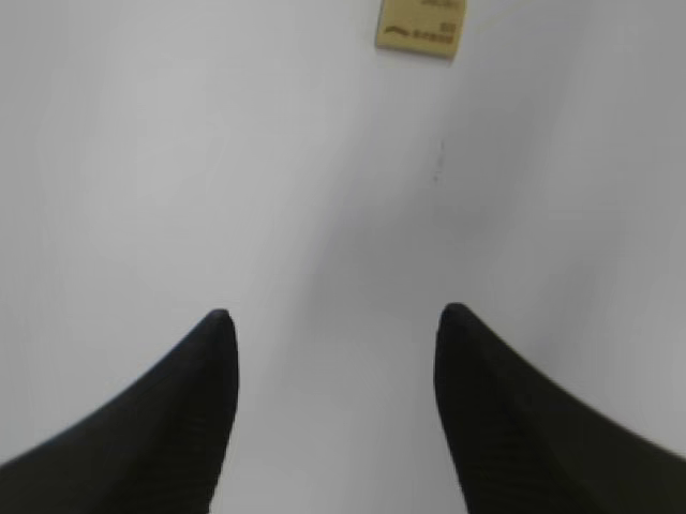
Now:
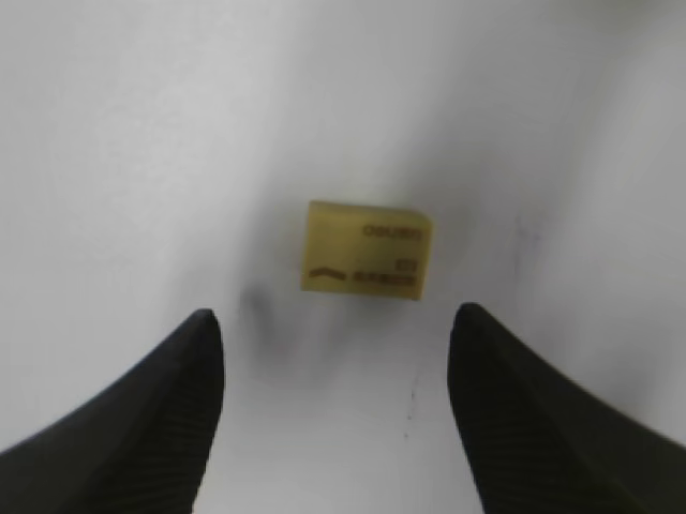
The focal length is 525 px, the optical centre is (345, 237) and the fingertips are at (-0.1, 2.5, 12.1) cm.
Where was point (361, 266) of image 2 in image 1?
[418, 26]
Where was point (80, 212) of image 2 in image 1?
out of view
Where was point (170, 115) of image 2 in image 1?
out of view
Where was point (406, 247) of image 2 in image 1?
[448, 14]
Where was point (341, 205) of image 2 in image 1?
out of view
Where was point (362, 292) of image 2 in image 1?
[418, 46]
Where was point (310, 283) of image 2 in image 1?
[384, 36]
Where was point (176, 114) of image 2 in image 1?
out of view
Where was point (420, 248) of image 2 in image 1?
[458, 15]
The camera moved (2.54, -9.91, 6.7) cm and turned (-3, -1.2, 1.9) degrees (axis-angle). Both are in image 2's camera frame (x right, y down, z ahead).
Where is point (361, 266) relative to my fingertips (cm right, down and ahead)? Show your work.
In image 1: (418, 26)
Lens distortion: small
Corrected for the turn = (418, 26) rotated by (3, 1.2, -1.9) degrees = (423, -10)
Shift in y = -10 - 266 = -276 px
Pixels from centre = -10 - 237 = -247 px
Depth = (focal length * move down - pixels from centre * move ahead) / shift = (525 * (-9.91) - (-247) * 6.7) / (-276) = (-5202.75 - (-1654.9)) / (-276) = -3547.85 / (-276) = 12.9 cm
Right of the camera = (x - centre x) * depth / focal length = (361 - 345) * 12.9 / 525 = 0.4 cm
Down from the camera = (y - centre y) * depth / focal length = (266 - 237) * 12.9 / 525 = 0.7 cm
Offset = (right, down, depth) - fingertips = (0.4, 0.7, 12.9) - (-0.1, 2.5, 12.1) = (0.5, -1.8, 0.8) cm
Is that point where the fingertips would close? maybe
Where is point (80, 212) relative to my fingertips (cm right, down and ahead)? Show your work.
In image 1: out of view, so can't triangulate
Depth ~ 13.3 cm
Right of the camera = (x - centre x) * depth / focal length = (80 - 345) * 13.3 / 525 = -6.7 cm
Down from the camera = (y - centre y) * depth / focal length = (212 - 237) * 13.3 / 525 = -0.6 cm
Offset = (right, down, depth) - fingertips = (-6.7, -0.6, 13.3) - (-0.1, 2.5, 12.1) = (-6.6, -3.1, 1.2) cm
Is that point where the fingertips would close? no
